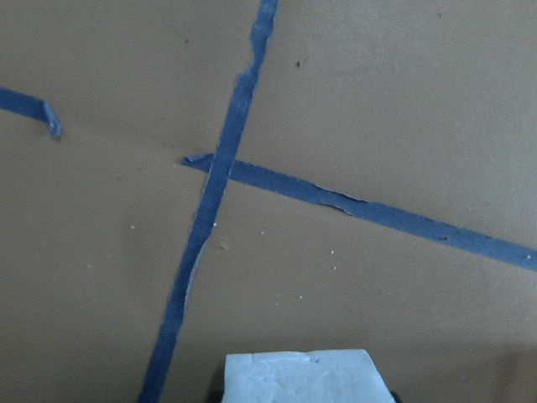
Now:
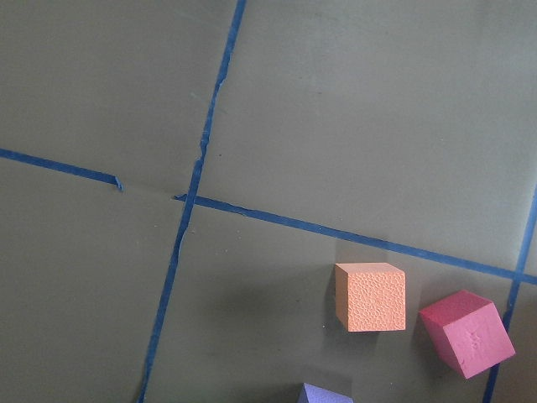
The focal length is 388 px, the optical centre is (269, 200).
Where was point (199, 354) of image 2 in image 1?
out of view
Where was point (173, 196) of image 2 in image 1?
[180, 159]
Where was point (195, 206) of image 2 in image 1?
[231, 184]
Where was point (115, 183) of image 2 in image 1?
[42, 118]
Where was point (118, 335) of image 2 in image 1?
out of view
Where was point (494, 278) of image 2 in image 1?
out of view
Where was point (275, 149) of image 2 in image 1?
[431, 58]
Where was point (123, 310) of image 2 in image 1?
out of view
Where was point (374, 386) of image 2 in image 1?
out of view
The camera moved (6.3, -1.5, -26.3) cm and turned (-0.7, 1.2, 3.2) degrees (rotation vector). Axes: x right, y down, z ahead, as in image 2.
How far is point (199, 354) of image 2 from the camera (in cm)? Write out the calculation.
In image 1: out of view, so can't triangulate
Depth ≈ 44.9 cm
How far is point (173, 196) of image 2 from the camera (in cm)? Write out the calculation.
In image 1: (180, 159)
Lens distortion: small
Corrected for the turn = (180, 159) rotated by (0.7, -1.2, -3.2) degrees = (169, 159)
Parallax in y = 159 − 196 = -37 px
Pixels from centre = 159 − 200 = -41 px
Depth = (focal length × move down − pixels from centre × move ahead) / parallax = (388 × (-1.5) − (-41) × (-26.3)) / (-37) = (-582 − 1078.3) / (-37) = -1660.3 / (-37) = 44.9 cm
